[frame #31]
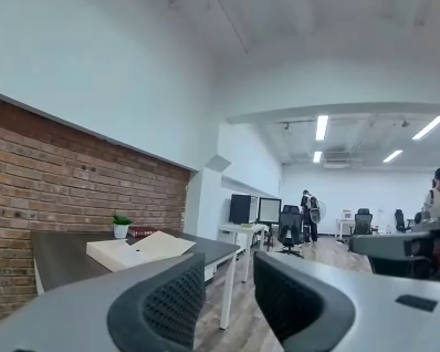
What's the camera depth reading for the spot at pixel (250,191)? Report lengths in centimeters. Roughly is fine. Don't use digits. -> three hundred sixty-eight centimetres
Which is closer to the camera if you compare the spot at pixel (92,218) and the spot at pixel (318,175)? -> the spot at pixel (92,218)
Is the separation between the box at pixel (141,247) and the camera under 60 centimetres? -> nope
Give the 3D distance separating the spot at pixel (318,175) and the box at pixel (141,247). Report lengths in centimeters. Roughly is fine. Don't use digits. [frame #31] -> five hundred ninety-one centimetres
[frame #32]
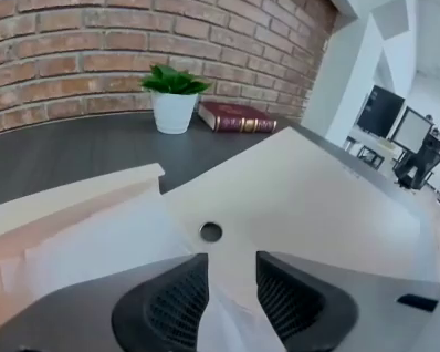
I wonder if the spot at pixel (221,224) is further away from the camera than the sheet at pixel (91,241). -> yep
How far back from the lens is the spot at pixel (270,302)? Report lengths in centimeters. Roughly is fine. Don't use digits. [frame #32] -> nine centimetres
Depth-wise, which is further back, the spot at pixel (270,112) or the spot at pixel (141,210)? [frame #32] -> the spot at pixel (270,112)
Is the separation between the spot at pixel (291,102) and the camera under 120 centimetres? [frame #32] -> yep
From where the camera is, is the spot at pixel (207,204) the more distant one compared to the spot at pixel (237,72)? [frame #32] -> nope
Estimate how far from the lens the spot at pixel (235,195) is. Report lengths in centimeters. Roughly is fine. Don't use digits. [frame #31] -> two hundred seventy-two centimetres
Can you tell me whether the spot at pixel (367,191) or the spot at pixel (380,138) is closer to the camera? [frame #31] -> the spot at pixel (380,138)
